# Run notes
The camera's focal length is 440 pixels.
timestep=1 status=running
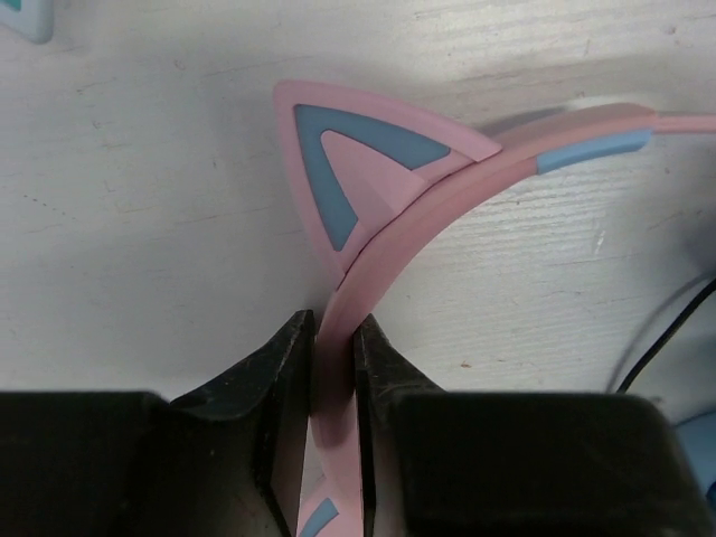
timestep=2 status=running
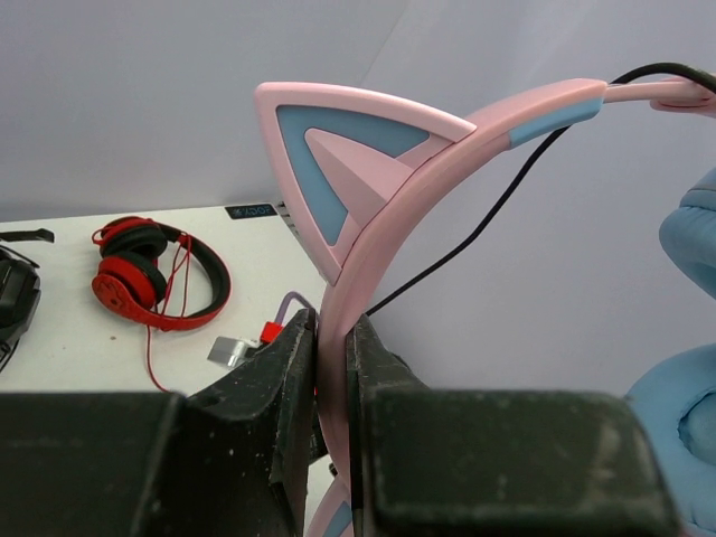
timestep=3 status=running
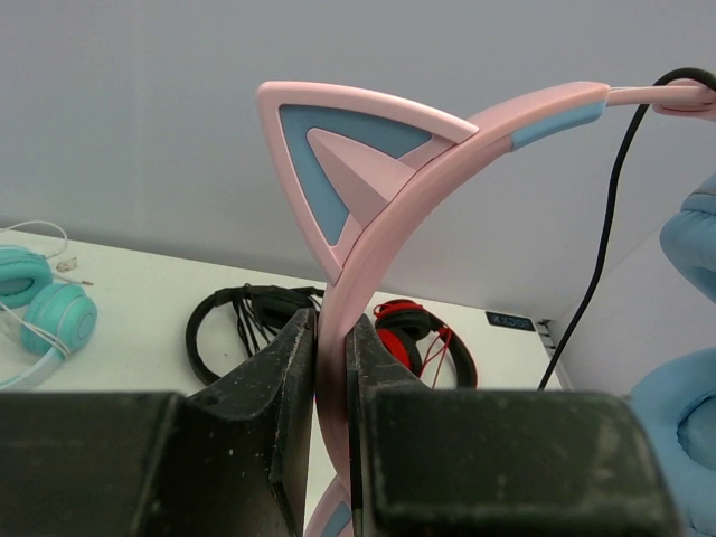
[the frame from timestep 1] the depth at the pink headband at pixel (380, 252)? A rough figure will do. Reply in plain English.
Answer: The range from the camera to the pink headband at pixel (380, 252) is 12 centimetres.
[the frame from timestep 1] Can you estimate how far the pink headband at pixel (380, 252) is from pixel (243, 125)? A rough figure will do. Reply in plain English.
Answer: From pixel (243, 125) to the pink headband at pixel (380, 252) it is 5 centimetres.
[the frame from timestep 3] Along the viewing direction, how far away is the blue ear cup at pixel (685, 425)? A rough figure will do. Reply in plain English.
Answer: The blue ear cup at pixel (685, 425) lies at roughly 16 centimetres from the camera.
